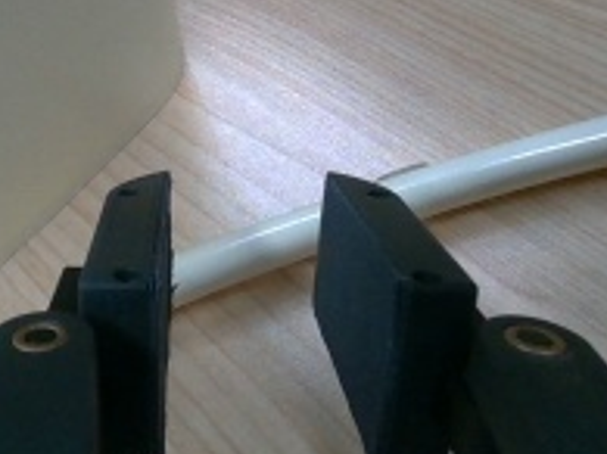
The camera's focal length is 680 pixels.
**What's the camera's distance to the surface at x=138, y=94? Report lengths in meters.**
It's about 0.170 meters away.

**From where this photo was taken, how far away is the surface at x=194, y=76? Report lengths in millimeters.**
The depth is 187 millimeters.

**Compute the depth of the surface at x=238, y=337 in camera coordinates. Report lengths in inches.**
Depth: 6.0 inches.

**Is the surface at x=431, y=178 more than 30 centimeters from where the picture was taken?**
no

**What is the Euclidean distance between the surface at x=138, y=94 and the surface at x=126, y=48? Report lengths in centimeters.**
~1.6 centimeters

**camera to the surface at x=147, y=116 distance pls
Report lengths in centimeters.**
It's 17.8 centimeters away.

